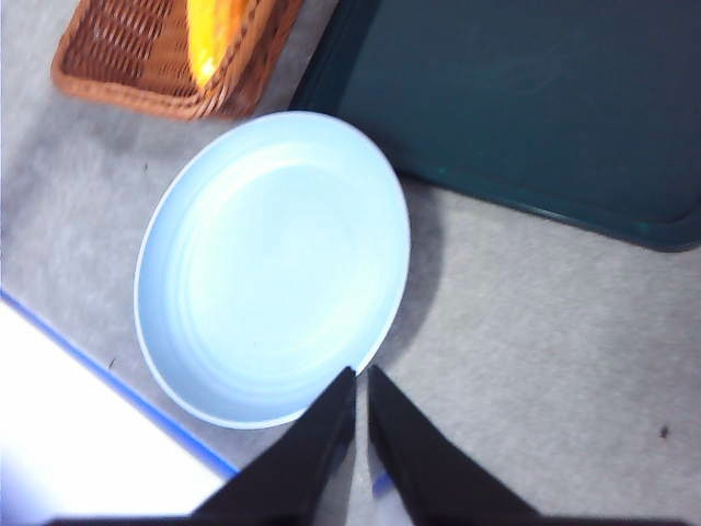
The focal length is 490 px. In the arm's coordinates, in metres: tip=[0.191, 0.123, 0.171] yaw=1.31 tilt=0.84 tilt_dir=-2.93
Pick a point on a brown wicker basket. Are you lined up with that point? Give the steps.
Brown wicker basket: at (123, 48)
Spot straight below the gripper: (492, 416)
Error right in the image: about -0.275 m
Error up in the image: about 0.298 m
Image right, in the arm's axes = (cos(yaw), sin(yaw)) = (cos(1.31), sin(1.31)) = (0.258, 0.966)
Image up, in the arm's axes = (-sin(yaw), cos(yaw)) = (-0.966, 0.258)
Move = error right * image right + error up * image up = -0.275 * (0.258, 0.966) + 0.298 * (-0.966, 0.258) = (-0.359, -0.189) m
Target = tip + move = (0.191, 0.123) + (-0.359, -0.189) = (-0.168, -0.066) m
Distance to move = sqrt((-0.359)^2 + (-0.189)^2) = 0.406 m
Lined up (within 0.02 m)? 0.406 >= 0.02, so no
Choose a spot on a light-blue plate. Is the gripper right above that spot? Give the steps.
Light-blue plate: at (274, 263)
Spot straight below the gripper: (492, 416)
Error right in the image: about -0.135 m
Error up in the image: about 0.098 m
Image right, in the arm's axes = (cos(yaw), sin(yaw)) = (cos(1.31), sin(1.31)) = (0.258, 0.966)
Image up, in the arm's axes = (-sin(yaw), cos(yaw)) = (-0.966, 0.258)
Move = error right * image right + error up * image up = -0.135 * (0.258, 0.966) + 0.098 * (-0.966, 0.258) = (-0.129, -0.105) m
Target = tip + move = (0.191, 0.123) + (-0.129, -0.105) = (0.062, 0.018) m
Distance to move = sqrt((-0.129)^2 + (-0.105)^2) = 0.166 m
Lined up (within 0.02 m)? 0.166 >= 0.02, so no
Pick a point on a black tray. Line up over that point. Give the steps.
Black tray: at (553, 109)
Spot straight below the gripper: (492, 416)
Error right in the image: about 0.049 m
Error up in the image: about 0.161 m
Image right, in the arm's axes = (cos(yaw), sin(yaw)) = (cos(1.31), sin(1.31)) = (0.258, 0.966)
Image up, in the arm's axes = (-sin(yaw), cos(yaw)) = (-0.966, 0.258)
Move = error right * image right + error up * image up = 0.049 * (0.258, 0.966) + 0.161 * (-0.966, 0.258) = (-0.143, 0.089) m
Target = tip + move = (0.191, 0.123) + (-0.143, 0.089) = (0.048, 0.212) m
Distance to move = sqrt((-0.143)^2 + 0.089^2) = 0.168 m
Lined up to begin with (within 0.02 m)? 0.168 >= 0.02, so no
